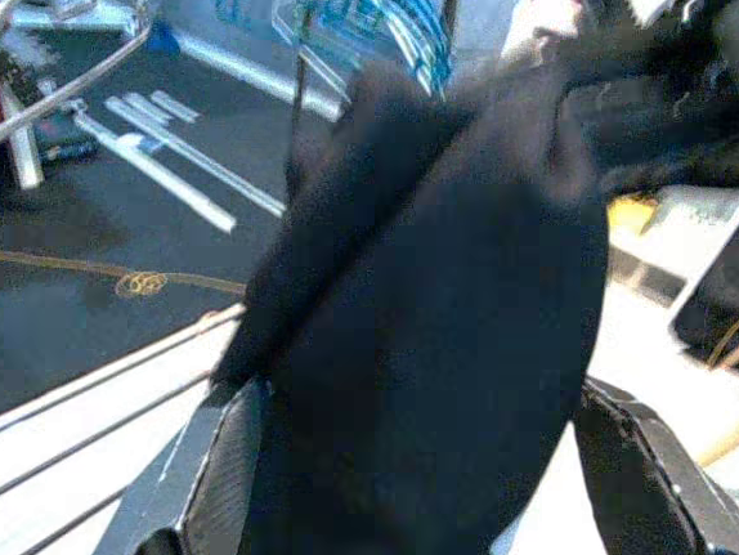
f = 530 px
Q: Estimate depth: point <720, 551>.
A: 63 mm.
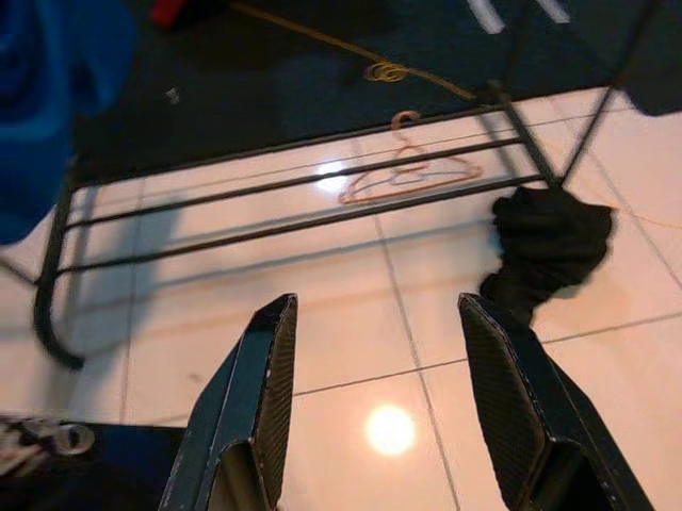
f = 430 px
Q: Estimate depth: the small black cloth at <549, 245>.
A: 834 mm.
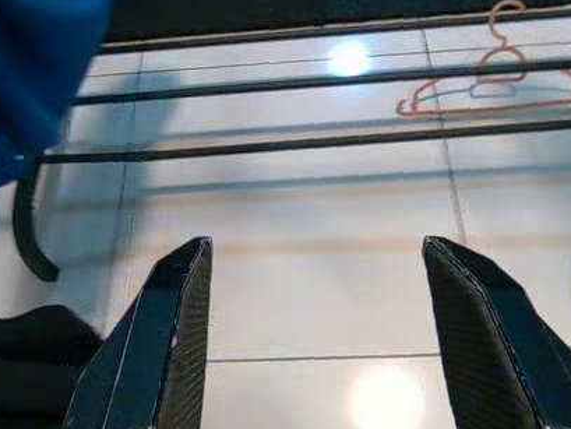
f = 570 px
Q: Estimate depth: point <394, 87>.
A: 1012 mm.
